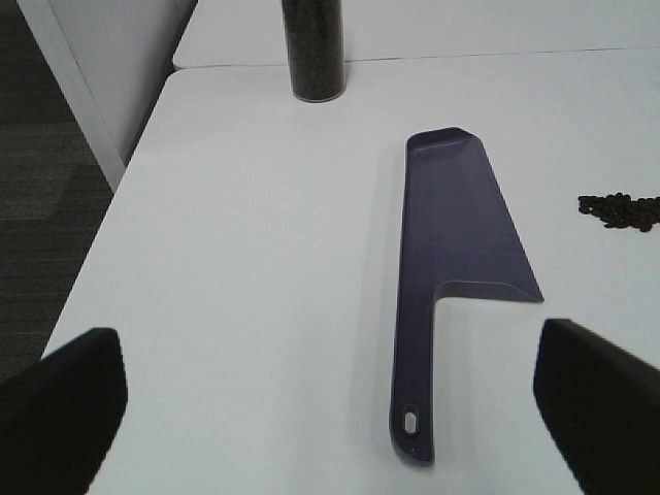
Q: Tell me the distance from the viewpoint to the purple dustpan @ (459, 257).
a) 17.3 inches
b) 30.4 inches
A: a)
Q: Which one's nearer, the surface at (202, 429) or the surface at (581, 267)?
a) the surface at (202, 429)
b) the surface at (581, 267)
A: a)
Q: Please report how much more distance separates the camera from the surface at (17, 312) than from the surface at (196, 448).
a) 25.7 inches
b) 16.0 inches
c) 41.4 inches
A: c)
Q: For the log: distance between the surface at (196, 448) and the purple dustpan @ (459, 257)?
a) 15.1 inches
b) 10.0 inches
A: b)
Q: In terms of distance to the camera, which is greater: the surface at (206, 71) or the surface at (550, 302)?
a) the surface at (206, 71)
b) the surface at (550, 302)
A: a)
Q: What's the camera depth reading for the surface at (71, 165)?
a) 36.5 inches
b) 70.8 inches
A: b)
